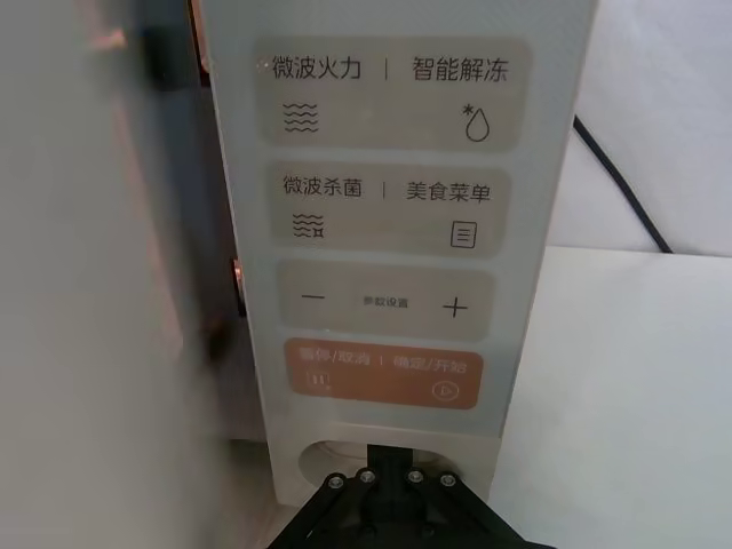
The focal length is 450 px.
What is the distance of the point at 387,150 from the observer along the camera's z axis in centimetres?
10.3

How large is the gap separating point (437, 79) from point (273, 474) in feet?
0.49

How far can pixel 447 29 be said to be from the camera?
3.52 inches

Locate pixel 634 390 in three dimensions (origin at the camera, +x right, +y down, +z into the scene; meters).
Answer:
(0.152, 0.063, 0.256)

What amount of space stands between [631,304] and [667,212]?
0.370ft

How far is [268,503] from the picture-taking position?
19.5 centimetres

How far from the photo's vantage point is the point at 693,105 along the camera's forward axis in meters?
0.34

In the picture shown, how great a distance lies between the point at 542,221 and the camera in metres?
0.11

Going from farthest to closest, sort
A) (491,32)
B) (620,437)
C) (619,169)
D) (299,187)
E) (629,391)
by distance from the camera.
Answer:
(619,169) > (629,391) > (620,437) > (299,187) > (491,32)

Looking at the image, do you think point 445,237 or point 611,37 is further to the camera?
point 611,37

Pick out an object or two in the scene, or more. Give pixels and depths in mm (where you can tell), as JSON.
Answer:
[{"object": "button", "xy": [333, 463], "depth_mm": 169}, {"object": "black cable", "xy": [623, 184]}]

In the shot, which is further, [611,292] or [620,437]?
[611,292]

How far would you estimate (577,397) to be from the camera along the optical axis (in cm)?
25.2

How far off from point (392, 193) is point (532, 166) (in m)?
0.03

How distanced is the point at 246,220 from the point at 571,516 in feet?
0.60

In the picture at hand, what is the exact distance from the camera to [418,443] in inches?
6.02

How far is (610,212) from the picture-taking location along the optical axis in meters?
0.40

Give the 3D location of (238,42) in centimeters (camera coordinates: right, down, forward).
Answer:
(-2.8, -5.1, 9.6)
